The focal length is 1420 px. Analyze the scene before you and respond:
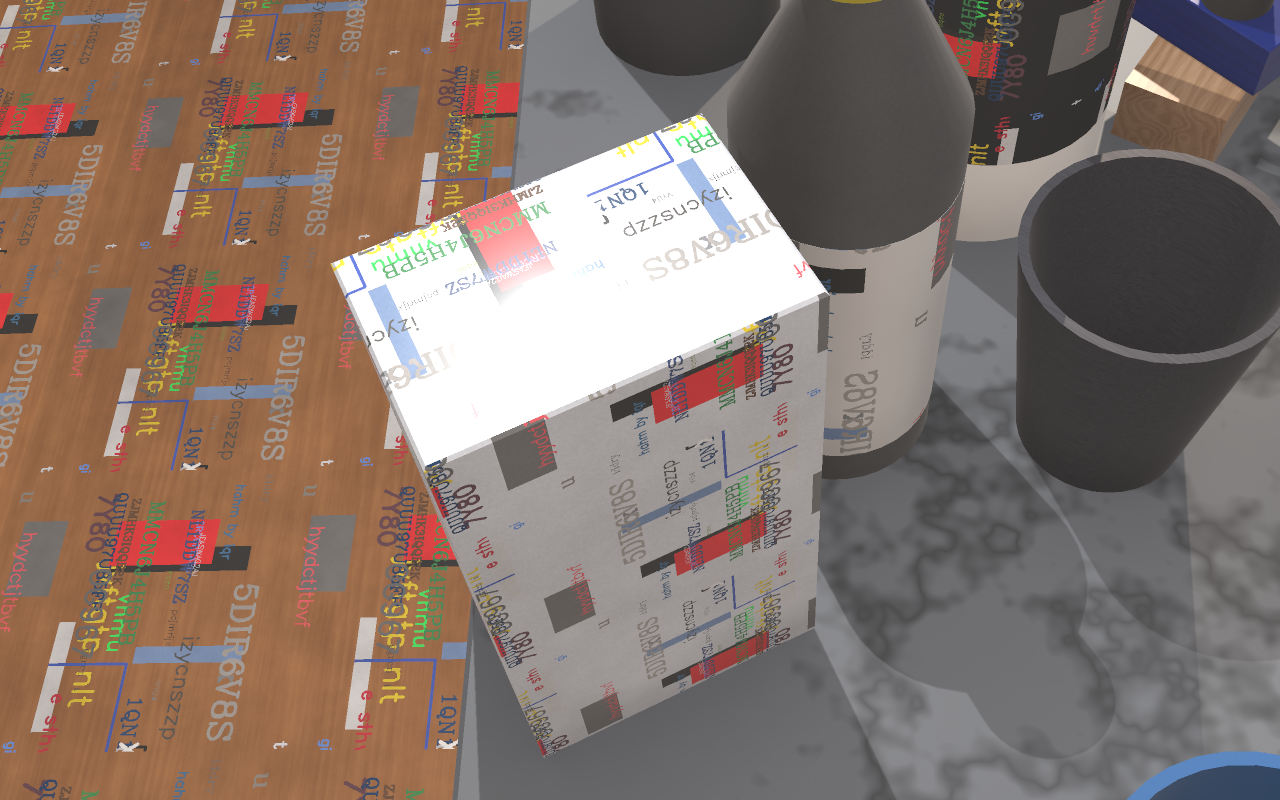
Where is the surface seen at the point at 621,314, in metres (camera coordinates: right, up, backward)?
(-0.004, 0.018, -0.293)

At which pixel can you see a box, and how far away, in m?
(612, 420), 0.293 m

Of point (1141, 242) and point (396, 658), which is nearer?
point (1141, 242)

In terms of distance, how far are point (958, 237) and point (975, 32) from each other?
0.096 metres

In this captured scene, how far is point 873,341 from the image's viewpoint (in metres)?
0.397

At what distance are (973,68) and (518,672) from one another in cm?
23.2

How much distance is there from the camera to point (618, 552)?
33.8 centimetres

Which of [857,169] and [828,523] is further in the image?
[828,523]

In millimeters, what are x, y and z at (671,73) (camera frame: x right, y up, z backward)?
(13, 130, -565)

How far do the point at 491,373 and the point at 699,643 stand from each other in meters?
0.144

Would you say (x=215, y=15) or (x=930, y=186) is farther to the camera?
(x=215, y=15)

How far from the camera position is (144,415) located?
1292mm

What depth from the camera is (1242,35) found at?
1.598ft

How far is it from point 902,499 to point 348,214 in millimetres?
1044

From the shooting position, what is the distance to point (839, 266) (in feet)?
1.207

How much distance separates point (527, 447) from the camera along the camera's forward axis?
11.28 inches

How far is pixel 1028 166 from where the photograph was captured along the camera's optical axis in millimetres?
477

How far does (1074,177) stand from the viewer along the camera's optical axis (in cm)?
40.8
